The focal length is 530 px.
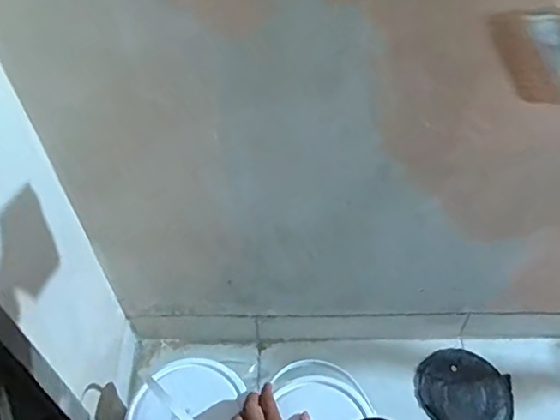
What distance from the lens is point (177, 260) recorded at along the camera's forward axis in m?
0.860

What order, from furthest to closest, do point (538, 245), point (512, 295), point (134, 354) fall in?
point (134, 354)
point (512, 295)
point (538, 245)

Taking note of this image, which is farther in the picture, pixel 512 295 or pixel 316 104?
pixel 512 295

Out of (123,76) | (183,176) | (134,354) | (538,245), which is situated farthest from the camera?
(134,354)

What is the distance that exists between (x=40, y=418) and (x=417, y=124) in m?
0.582

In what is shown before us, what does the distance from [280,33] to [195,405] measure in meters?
0.528

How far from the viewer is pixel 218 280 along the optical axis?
0.902 metres

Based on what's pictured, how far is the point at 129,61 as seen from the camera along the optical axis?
1.900 feet

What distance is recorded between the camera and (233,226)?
79.4 centimetres

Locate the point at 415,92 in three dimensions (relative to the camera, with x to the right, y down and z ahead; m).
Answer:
(0.157, -0.137, 0.596)

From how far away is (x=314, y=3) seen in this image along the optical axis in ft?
1.707

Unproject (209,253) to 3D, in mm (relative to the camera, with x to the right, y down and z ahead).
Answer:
(-109, 66, 849)

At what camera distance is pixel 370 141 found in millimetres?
663

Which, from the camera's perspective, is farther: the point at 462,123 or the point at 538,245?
the point at 538,245

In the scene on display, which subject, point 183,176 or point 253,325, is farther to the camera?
point 253,325

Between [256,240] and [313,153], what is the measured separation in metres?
0.202

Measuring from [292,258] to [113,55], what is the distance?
425 millimetres

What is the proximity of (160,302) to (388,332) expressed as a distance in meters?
0.445

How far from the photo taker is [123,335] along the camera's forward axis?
986 millimetres

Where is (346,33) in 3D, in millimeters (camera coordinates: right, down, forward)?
(71, -186, 542)

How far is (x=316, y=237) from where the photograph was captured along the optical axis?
819 mm

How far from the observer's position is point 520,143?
62.7 cm

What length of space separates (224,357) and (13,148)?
1.886 ft
